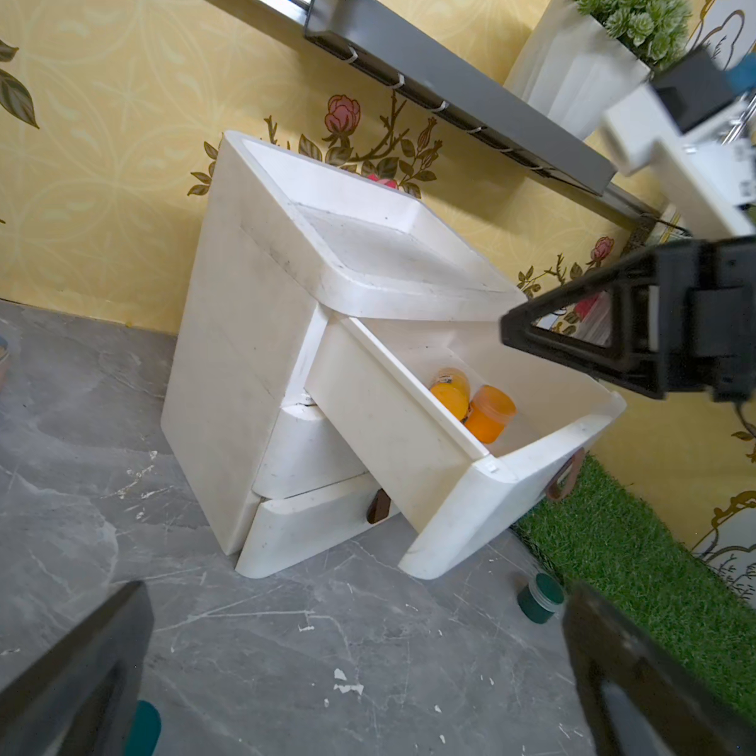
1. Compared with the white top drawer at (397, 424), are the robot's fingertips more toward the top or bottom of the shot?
Bottom.
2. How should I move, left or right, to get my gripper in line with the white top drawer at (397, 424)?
Right.
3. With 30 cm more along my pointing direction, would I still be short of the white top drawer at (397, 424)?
No.
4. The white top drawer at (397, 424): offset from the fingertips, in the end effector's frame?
Right: 2.7 cm / down: 4.8 cm / forward: 13.9 cm.
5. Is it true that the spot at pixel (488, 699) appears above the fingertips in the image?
No.
